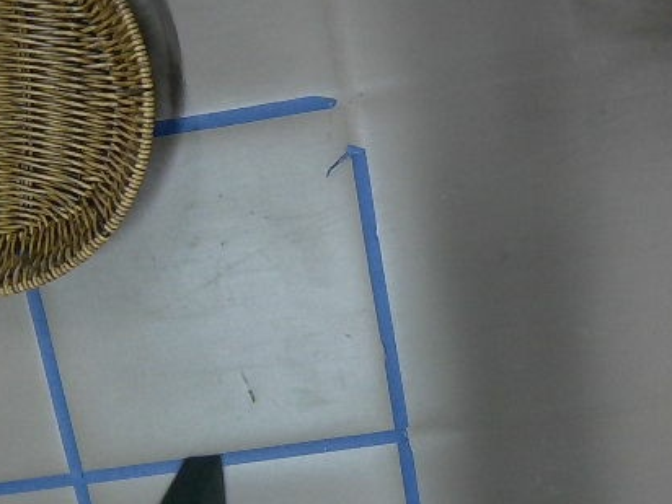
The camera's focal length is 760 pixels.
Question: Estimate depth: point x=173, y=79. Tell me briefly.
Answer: Point x=173, y=79 sits 49.5 cm from the camera.

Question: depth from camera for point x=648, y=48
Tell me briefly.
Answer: The depth of point x=648, y=48 is 46.3 cm.

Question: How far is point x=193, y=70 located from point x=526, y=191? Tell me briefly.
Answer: Between point x=193, y=70 and point x=526, y=191, the distance is 22.9 cm.

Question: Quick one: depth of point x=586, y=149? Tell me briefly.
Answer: The z-distance from the camera to point x=586, y=149 is 48.2 cm.

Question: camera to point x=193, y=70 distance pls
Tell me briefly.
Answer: The distance from the camera to point x=193, y=70 is 49.2 cm.

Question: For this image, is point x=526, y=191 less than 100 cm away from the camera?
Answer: Yes

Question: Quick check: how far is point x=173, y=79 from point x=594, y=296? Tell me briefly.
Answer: The real-world distance between point x=173, y=79 and point x=594, y=296 is approximately 31.2 cm.

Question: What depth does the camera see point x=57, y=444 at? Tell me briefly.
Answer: Seen from the camera, point x=57, y=444 lies at a depth of 56.5 cm.

